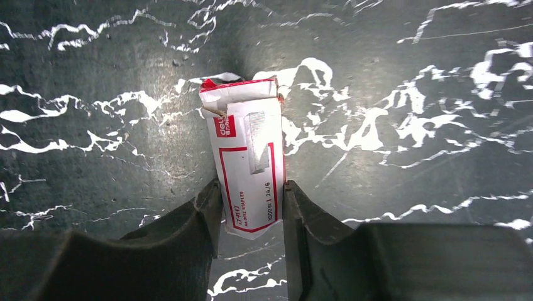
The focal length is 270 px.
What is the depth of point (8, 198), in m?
0.16
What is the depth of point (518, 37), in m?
0.17
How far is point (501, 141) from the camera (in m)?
0.19
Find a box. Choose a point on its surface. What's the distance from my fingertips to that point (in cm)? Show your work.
Where the fingertips would meet: pixel (252, 185), depth ≈ 14.9 cm
Box: pixel (241, 111), depth ≈ 11.7 cm
Ahead = object depth - fingertip depth = 11.7 - 14.9 = -3.2 cm
Right of the fingertips ≈ -0.3 cm
Down from the fingertips ≈ -3.6 cm
Straight-line distance = √(ahead² + right² + down²) = √((-3.2)² + (-0.3)² + (-3.6)²) = 4.8 cm
